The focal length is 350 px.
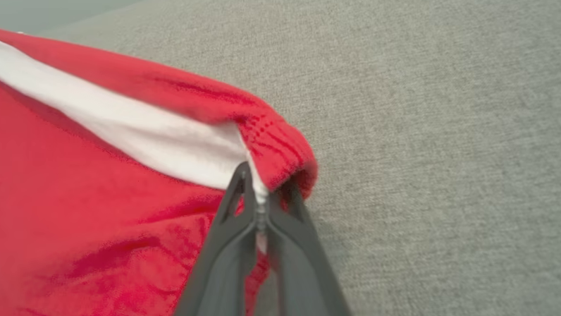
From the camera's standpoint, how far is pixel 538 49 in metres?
0.17

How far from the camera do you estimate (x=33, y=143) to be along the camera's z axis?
0.19m

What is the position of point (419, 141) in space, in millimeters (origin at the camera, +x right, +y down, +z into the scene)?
(56, -7, 146)

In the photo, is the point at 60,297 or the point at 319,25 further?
the point at 319,25

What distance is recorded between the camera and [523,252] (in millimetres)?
115

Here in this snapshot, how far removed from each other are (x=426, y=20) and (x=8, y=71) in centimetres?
25.8

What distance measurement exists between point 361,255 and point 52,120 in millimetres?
190

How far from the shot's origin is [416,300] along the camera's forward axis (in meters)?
0.11

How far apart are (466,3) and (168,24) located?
0.686 ft

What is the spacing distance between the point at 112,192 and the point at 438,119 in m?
0.15

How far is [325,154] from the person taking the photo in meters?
0.15

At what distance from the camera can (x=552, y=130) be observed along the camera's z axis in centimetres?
13.8

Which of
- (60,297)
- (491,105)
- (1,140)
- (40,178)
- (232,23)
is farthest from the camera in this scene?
(232,23)

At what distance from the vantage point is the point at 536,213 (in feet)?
0.40

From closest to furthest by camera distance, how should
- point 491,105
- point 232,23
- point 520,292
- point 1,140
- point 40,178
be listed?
point 520,292, point 491,105, point 40,178, point 1,140, point 232,23

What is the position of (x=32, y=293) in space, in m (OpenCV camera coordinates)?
(-0.101, 0.056, 0.133)

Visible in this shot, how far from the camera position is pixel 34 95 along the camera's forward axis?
19.4cm

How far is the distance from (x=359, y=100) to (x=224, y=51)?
0.323 feet

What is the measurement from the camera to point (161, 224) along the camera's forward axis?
5.31 inches

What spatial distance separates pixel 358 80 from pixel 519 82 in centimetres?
6.7

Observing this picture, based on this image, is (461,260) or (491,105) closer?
(461,260)

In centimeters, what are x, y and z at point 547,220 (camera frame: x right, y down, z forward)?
(8.7, 2.0, 11.9)

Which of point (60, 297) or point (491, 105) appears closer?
point (60, 297)
